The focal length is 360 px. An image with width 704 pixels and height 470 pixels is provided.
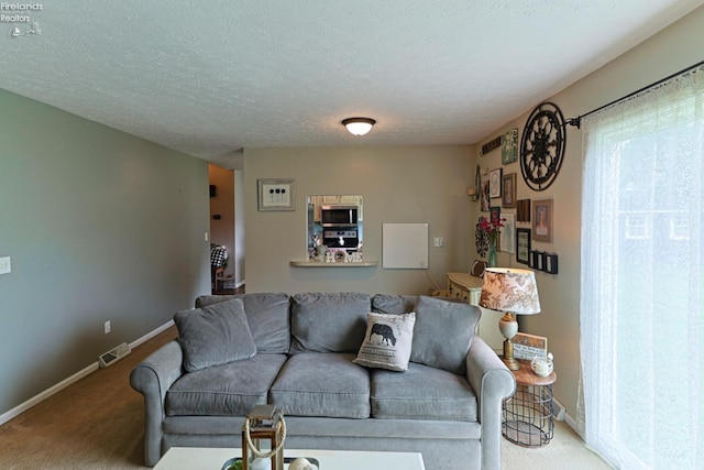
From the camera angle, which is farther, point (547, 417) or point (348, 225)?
point (348, 225)

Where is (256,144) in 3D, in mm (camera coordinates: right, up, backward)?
(-1225, 1161, -4699)

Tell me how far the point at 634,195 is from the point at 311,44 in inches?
76.1

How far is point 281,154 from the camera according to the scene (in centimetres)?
488

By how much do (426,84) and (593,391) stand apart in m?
2.29

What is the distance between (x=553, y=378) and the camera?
2.32 metres

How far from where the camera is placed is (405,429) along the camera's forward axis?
2.06 meters

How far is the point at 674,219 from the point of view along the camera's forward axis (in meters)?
1.71

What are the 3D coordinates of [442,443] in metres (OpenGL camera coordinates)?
(0.51, -1.17, -2.06)

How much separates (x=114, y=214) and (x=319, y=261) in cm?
239

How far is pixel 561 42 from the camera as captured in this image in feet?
6.61

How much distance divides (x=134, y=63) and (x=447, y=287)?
4106mm

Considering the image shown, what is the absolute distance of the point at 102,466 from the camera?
2164 mm

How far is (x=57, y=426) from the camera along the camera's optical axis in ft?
8.52

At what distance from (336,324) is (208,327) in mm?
893

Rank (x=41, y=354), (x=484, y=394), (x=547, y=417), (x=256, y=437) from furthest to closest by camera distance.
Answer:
1. (x=41, y=354)
2. (x=547, y=417)
3. (x=484, y=394)
4. (x=256, y=437)

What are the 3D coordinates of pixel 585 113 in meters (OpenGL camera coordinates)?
(1.55, 0.80, -2.41)

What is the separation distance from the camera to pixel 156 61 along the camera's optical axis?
224 centimetres

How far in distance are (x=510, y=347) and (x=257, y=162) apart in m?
3.78

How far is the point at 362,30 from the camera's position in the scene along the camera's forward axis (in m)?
1.87

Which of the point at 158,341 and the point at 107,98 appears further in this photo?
the point at 158,341

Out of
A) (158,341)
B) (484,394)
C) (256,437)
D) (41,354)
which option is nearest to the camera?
(256,437)

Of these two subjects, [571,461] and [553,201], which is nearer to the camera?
[571,461]
